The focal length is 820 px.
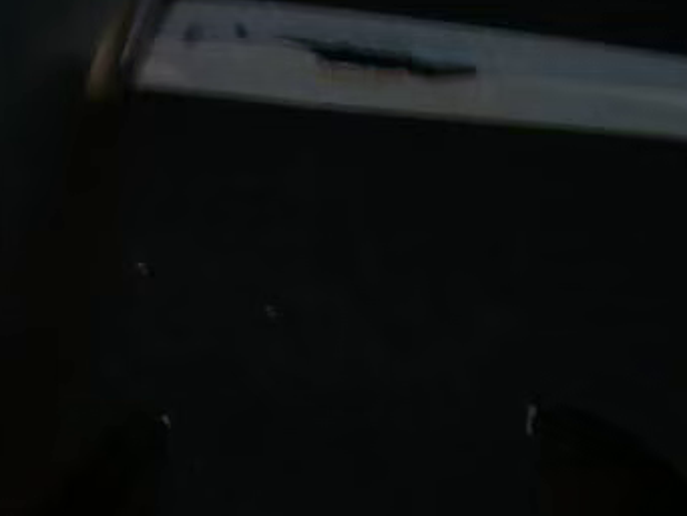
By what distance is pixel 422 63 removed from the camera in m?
0.252

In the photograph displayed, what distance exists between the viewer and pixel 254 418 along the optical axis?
0.306 meters

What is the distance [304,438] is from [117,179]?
0.404 feet

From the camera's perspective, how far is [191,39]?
240 millimetres

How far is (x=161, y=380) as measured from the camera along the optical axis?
294mm

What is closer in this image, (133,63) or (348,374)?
(133,63)

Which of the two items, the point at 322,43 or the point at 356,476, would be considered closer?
the point at 322,43

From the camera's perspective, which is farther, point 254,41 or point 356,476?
point 356,476

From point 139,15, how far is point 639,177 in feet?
0.566

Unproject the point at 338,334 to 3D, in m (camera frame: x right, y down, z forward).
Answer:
(-0.002, 0.028, 0.297)

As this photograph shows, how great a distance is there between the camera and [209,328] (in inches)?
11.38

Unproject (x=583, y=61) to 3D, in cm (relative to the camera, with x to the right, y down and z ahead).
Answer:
(7.2, -5.9, 25.8)

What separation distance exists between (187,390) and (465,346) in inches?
4.11

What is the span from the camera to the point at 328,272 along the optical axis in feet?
0.941

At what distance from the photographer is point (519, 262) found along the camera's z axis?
0.294m

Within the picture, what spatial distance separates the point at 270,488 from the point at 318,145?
0.141 m

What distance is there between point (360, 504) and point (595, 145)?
0.165m

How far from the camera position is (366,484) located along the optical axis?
1.064 ft

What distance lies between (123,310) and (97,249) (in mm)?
24

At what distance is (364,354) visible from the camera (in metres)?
0.301

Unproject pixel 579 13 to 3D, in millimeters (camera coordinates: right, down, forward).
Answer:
(70, -72, 253)
